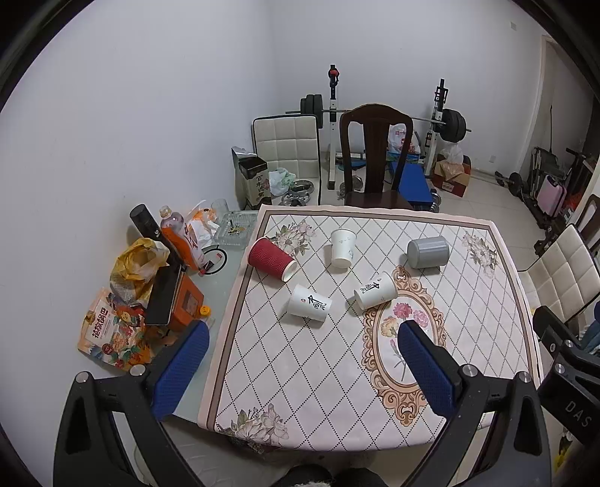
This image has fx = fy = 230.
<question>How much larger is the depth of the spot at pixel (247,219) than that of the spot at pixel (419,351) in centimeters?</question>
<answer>66.3 cm</answer>
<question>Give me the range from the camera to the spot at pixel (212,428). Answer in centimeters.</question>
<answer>36.5 cm</answer>
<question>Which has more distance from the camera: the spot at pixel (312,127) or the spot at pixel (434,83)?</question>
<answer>the spot at pixel (434,83)</answer>
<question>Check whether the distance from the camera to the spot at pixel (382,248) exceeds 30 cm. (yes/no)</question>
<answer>yes</answer>
